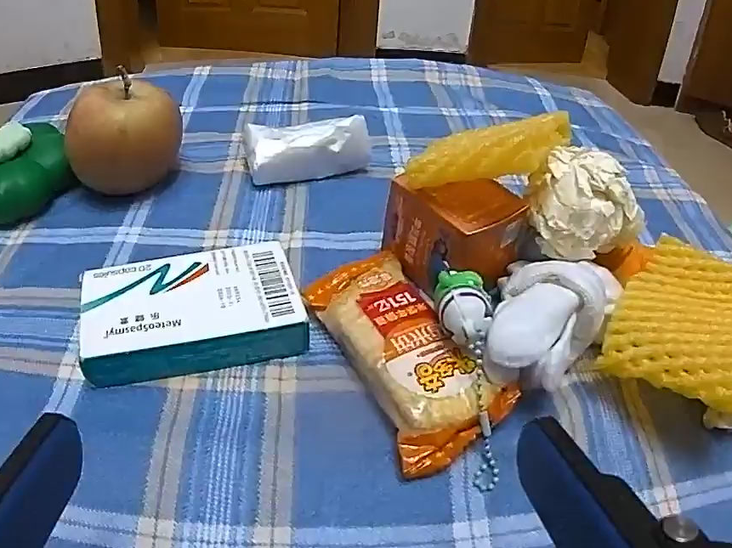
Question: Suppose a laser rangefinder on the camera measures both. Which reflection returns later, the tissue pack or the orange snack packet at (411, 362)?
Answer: the tissue pack

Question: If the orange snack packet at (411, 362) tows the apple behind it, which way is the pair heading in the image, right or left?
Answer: right

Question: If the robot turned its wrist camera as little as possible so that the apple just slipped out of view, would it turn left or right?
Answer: right

